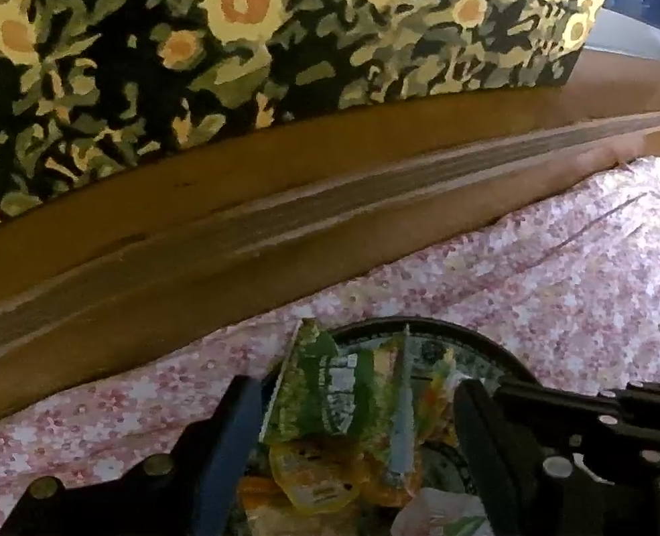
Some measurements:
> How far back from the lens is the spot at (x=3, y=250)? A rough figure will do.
0.11 m from the camera.
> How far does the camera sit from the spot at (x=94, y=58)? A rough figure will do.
About 0.10 m.
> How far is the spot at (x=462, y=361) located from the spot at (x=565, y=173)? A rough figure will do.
~0.15 m
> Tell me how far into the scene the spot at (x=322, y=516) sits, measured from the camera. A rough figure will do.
0.14 m, roughly.
